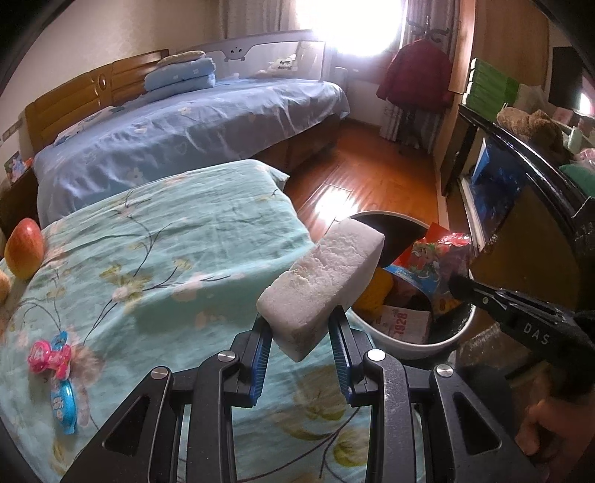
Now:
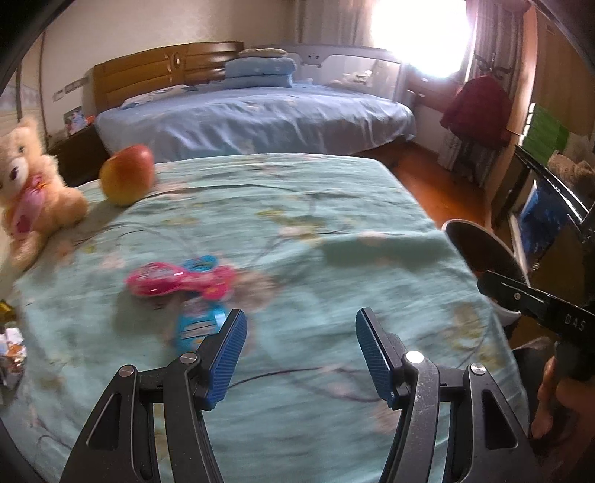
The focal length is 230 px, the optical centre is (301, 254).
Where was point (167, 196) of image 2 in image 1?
[51, 265]
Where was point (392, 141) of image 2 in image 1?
[320, 123]
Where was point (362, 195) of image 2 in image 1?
[209, 220]
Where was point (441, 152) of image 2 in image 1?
[383, 124]
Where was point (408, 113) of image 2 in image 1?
[337, 91]
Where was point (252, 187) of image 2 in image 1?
[106, 240]
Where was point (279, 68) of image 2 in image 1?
[197, 70]
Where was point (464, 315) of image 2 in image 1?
[315, 387]
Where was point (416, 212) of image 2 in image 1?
[279, 225]
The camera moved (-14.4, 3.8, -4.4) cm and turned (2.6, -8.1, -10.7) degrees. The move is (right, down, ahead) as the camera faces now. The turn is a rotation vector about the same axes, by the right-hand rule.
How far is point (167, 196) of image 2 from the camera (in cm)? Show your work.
Match in image 1: (51, 265)
Lens distortion: too large to triangulate
Depth ≈ 26.6 cm
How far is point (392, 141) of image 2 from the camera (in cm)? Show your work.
Match in image 1: (320, 123)
Lens distortion: too large to triangulate
Depth ≈ 122.7 cm
